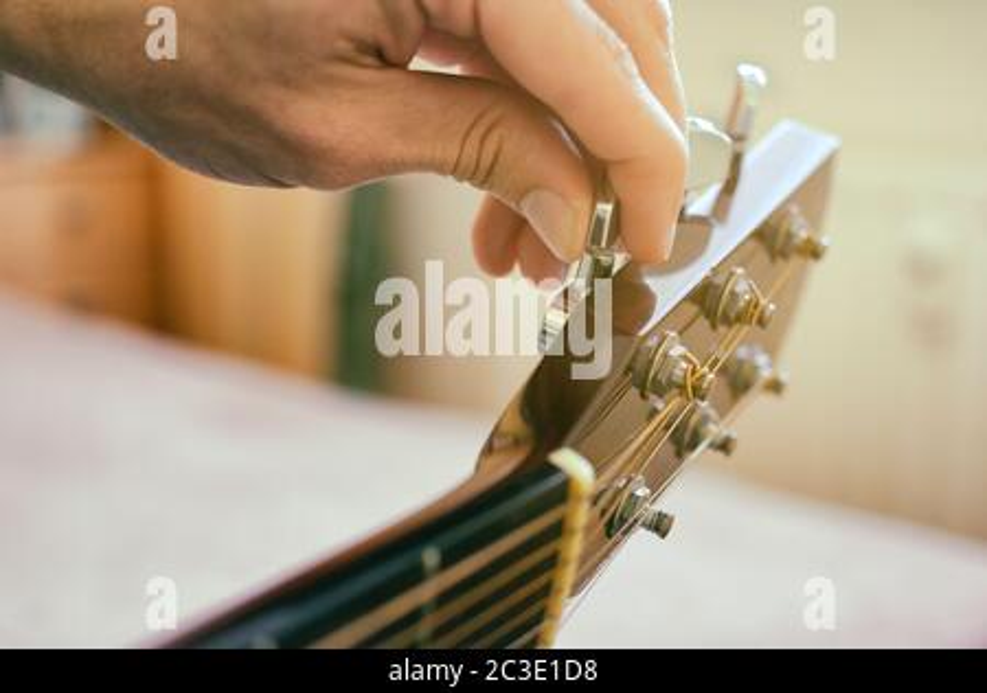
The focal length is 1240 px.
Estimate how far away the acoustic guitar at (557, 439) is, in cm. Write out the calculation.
Opposite edges: (760, 67), (189, 647)
Real size ≈ 35.9 cm
Size in the image = √((760 − 189)² + (647 − 67)²) = 814 px
Distance = focal length × real size / size in the image = 1240 × 35.9 / 814 = 54.7 cm
